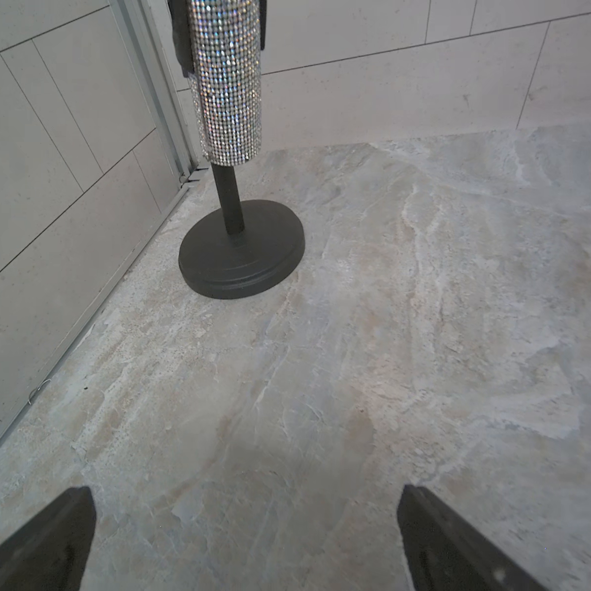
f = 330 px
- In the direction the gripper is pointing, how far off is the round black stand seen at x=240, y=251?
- About 19.6 cm along the axis.
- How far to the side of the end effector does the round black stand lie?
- 0.6 cm to the left, approximately.
